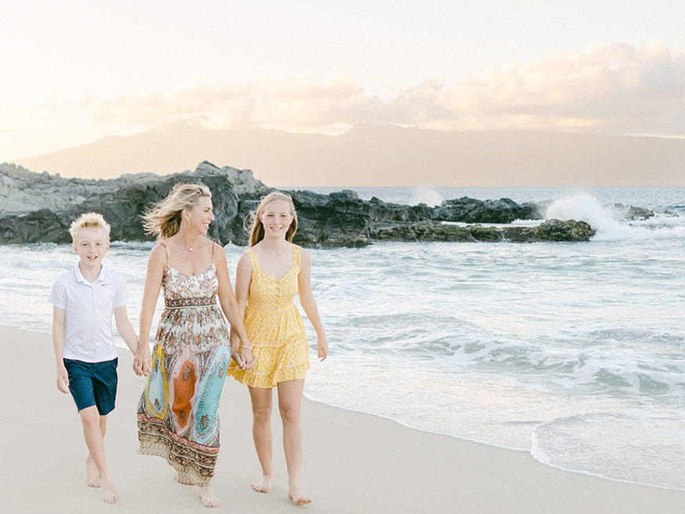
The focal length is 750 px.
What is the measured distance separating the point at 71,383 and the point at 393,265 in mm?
19477

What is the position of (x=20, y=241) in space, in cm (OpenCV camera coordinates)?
(-1316, -65, 2990)

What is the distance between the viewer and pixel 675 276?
2023cm

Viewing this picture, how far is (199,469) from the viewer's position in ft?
12.6

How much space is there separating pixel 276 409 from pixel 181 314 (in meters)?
2.50

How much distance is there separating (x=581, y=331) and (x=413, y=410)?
5.59 metres

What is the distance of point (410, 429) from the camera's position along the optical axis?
577 centimetres

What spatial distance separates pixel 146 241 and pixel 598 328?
24.7 m

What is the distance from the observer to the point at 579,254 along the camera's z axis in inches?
1095

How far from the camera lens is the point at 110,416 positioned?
5.31m

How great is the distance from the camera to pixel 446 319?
11.9 meters

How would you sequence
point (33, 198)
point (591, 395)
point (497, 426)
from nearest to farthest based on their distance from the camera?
1. point (497, 426)
2. point (591, 395)
3. point (33, 198)

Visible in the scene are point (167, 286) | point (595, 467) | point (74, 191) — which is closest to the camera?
point (167, 286)

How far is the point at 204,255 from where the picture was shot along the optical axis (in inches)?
152

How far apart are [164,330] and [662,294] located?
14471mm

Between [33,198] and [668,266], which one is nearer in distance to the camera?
[668,266]

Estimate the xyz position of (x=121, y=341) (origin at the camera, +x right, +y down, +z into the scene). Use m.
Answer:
(-2.67, 1.02, 8.89)

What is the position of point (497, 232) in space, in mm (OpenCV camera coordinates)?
(7101, -1127, 34569)

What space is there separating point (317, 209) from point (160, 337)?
3133 centimetres

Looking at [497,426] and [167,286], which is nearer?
[167,286]

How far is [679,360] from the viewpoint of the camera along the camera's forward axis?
891 centimetres

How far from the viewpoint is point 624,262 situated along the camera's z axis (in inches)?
959
